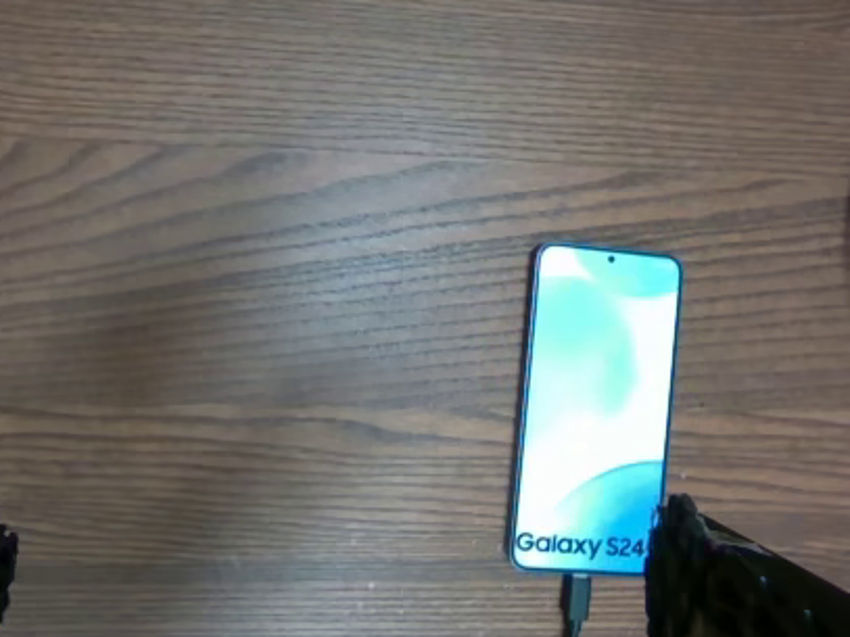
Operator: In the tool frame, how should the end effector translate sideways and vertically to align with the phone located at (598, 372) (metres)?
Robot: Shift 0.127 m to the right and 0.104 m down.
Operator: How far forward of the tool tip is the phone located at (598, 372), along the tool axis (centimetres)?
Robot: 21.1 cm or so.
